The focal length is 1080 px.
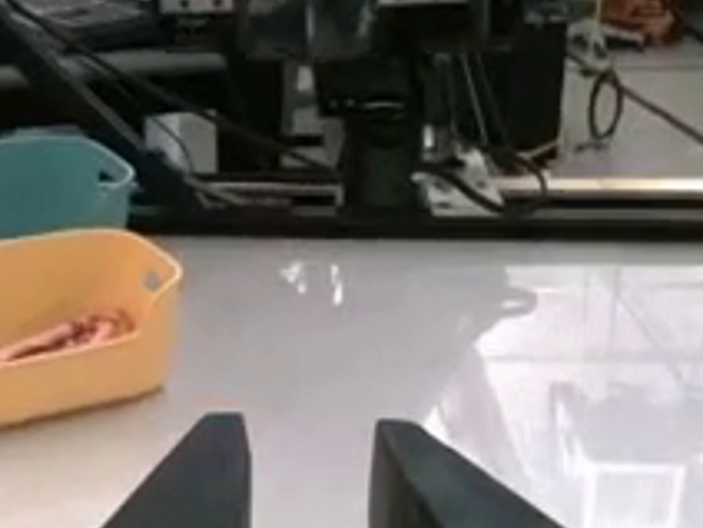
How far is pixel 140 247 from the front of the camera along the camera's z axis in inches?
23.95

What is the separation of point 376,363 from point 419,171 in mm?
279

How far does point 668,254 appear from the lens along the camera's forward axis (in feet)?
2.707

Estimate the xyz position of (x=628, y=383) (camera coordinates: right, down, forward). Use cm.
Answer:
(14.9, 6.6, 61.4)

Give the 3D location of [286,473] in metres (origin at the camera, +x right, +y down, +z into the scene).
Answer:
(-0.032, 0.099, 0.510)

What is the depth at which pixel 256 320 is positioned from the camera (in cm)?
67.8

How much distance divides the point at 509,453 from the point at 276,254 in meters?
0.315

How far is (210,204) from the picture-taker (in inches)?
33.47

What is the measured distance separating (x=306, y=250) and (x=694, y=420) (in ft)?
1.075

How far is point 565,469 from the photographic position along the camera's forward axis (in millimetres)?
522

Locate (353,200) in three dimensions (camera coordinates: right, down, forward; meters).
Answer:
(-0.002, -0.048, 0.828)

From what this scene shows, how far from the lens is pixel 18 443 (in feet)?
1.715

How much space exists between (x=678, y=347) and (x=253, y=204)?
0.341 m

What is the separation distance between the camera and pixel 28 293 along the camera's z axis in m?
0.622

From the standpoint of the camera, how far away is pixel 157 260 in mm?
588

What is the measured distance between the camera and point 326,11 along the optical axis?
594mm
